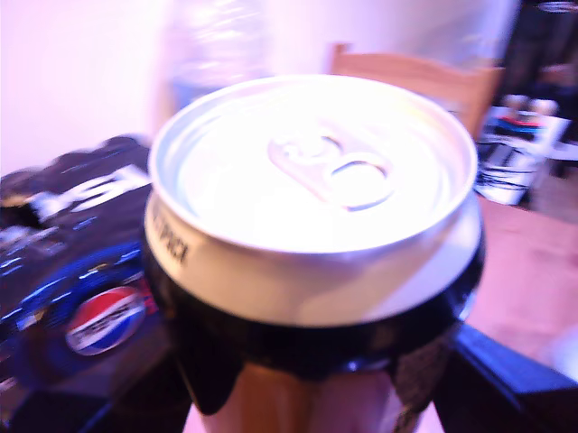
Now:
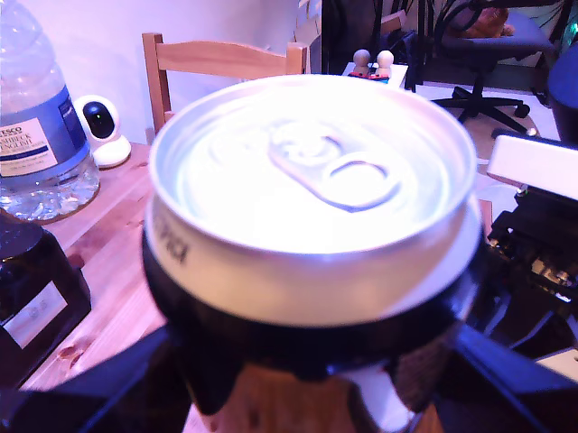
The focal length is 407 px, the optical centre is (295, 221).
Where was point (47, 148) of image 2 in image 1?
hidden
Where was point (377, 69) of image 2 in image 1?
[531, 117]
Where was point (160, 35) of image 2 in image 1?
[347, 45]
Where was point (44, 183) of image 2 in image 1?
hidden
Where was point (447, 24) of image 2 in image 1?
out of view
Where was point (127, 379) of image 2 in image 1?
on the gripper
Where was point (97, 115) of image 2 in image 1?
hidden
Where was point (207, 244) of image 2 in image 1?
moved
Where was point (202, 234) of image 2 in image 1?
moved
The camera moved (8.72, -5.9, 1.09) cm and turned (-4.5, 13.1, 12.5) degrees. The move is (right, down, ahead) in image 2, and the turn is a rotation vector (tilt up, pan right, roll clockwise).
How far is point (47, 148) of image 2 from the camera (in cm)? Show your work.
In image 1: hidden, so can't triangulate
Depth by eye ~ 55.8 cm
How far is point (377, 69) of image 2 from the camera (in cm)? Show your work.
In image 1: (531, 117)
Lens distortion: small
Corrected for the turn = (531, 117) rotated by (4.5, -13.1, -12.5) degrees = (396, 57)
Disparity in x = 396 - 377 = 19 px
Pixels from centre = 396 - 295 = 101 px
Depth = (focal length * move right - pixels from centre * move ahead) / disparity = (407 * 8.72 - 101 * 1.09) / 19 = (3549.04 - 110.09) / 19 = 3438.95 / 19 = 181.0 cm
